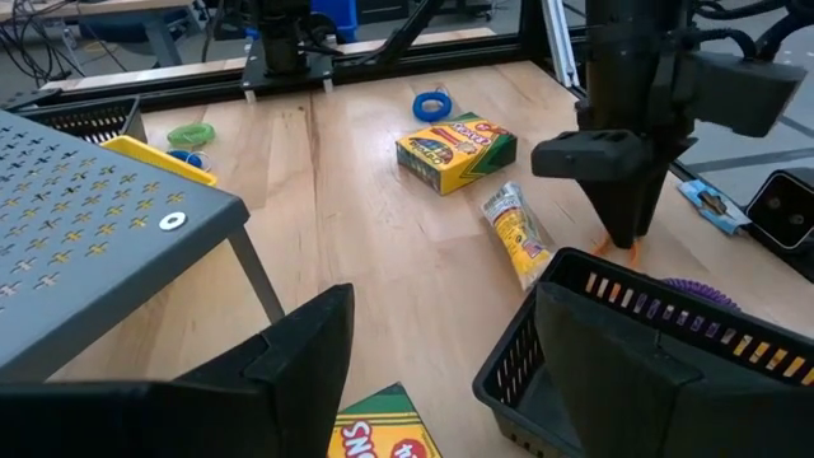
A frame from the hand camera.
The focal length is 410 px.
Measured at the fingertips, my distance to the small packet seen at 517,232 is 20.0 centimeters.
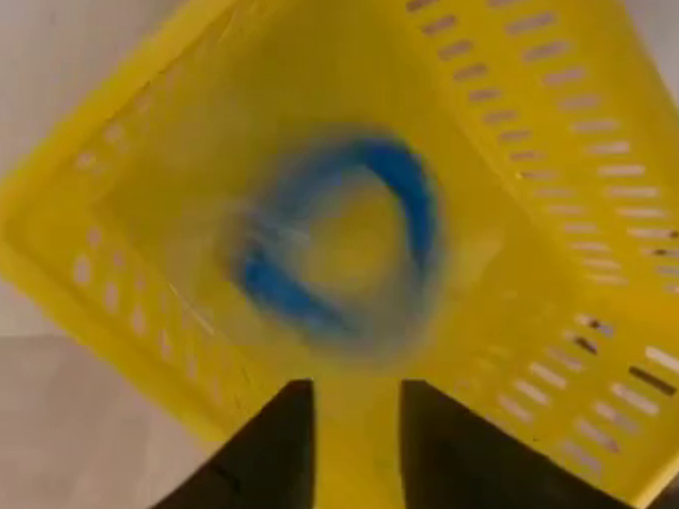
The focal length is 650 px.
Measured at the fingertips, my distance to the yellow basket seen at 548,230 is 10.8 centimeters.
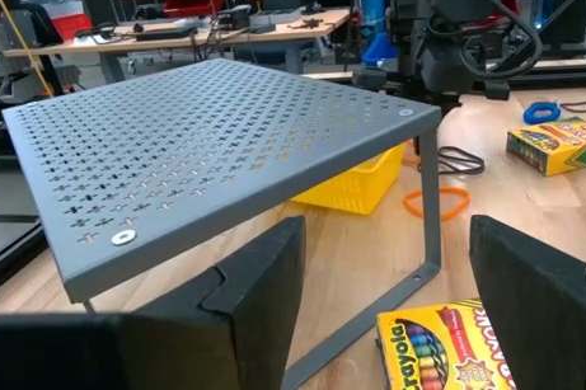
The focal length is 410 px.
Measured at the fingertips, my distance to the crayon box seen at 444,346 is 16.3 centimeters.
